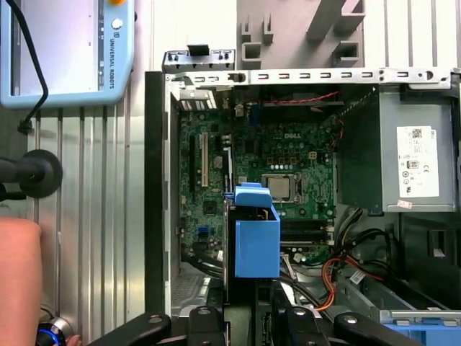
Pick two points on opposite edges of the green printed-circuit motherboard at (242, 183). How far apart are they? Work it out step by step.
True span: about 24.2 cm
Endpoints: (181, 183), (333, 183)
Span in pixels = 333 - 181 = 152 px
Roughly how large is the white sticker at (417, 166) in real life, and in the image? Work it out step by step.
True span: about 7.7 cm
Endpoints: (416, 126), (419, 196)
Span in pixels = sqrt((419 - 416)^2 + (196 - 126)^2) = 70 px
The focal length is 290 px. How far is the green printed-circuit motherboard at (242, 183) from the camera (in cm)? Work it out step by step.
Distance = focal length * true span / span in pixels = 290 * 24.2 / 152 = 46.2 cm
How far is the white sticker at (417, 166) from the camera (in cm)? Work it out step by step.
Distance = focal length * true span / span in pixels = 290 * 7.7 / 70 = 31.9 cm
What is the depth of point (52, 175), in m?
0.479
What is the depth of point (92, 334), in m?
0.477
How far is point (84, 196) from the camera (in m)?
0.483
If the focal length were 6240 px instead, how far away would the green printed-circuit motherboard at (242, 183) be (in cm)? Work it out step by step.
Distance = focal length * true span / span in pixels = 6240 * 24.2 / 152 = 993.5 cm
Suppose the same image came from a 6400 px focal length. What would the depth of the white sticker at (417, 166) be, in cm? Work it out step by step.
Distance = focal length * true span / span in pixels = 6400 * 7.7 / 70 = 704.0 cm
